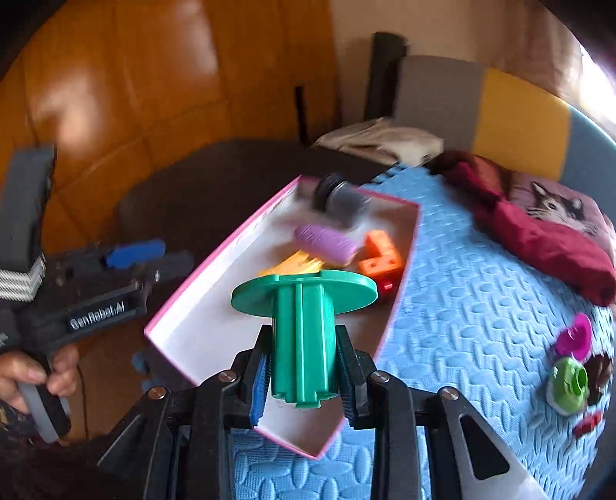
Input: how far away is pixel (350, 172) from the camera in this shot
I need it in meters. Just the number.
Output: 0.432
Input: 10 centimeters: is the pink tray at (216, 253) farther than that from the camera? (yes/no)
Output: Yes.
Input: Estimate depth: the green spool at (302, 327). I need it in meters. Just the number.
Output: 0.093
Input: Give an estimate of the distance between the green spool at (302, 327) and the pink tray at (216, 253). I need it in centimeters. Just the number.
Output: 18.0
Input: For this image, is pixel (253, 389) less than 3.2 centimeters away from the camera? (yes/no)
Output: No.
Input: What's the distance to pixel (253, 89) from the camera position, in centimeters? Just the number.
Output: 81.5
